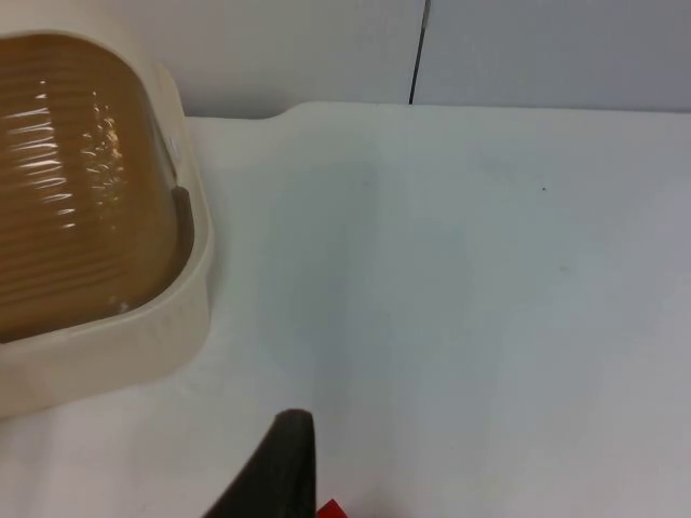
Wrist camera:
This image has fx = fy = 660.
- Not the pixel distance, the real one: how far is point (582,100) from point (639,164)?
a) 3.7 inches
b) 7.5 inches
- a) 3.7 inches
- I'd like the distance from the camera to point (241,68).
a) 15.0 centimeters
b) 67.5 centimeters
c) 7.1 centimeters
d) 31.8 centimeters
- b) 67.5 centimeters
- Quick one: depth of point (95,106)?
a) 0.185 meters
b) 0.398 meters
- b) 0.398 meters
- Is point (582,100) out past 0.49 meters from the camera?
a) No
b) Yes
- b) Yes
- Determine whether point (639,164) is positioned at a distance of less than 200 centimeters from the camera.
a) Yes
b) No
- a) Yes
